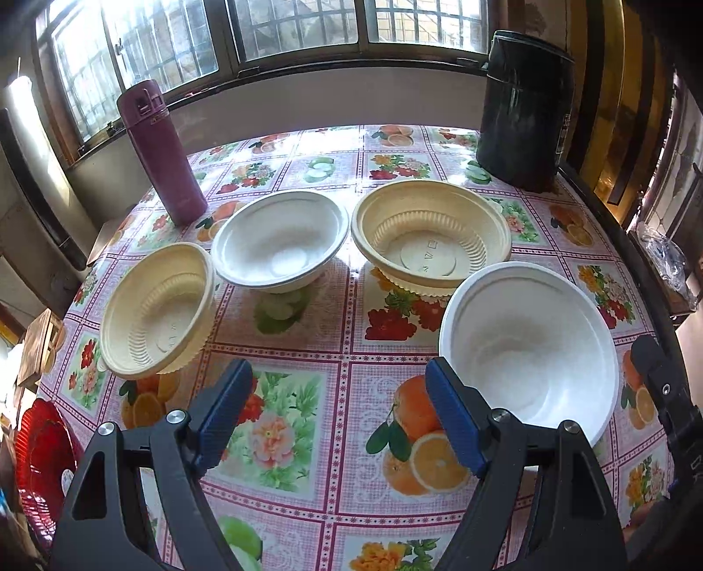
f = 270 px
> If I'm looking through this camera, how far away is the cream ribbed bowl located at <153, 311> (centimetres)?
About 25.0 centimetres
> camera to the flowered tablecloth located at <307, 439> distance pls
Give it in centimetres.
About 16.7 centimetres
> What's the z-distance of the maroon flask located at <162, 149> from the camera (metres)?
About 0.264 metres
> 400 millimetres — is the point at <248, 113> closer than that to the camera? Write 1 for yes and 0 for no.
0
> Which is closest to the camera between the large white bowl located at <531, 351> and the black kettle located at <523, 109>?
The large white bowl
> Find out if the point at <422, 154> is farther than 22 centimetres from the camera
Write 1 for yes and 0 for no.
1
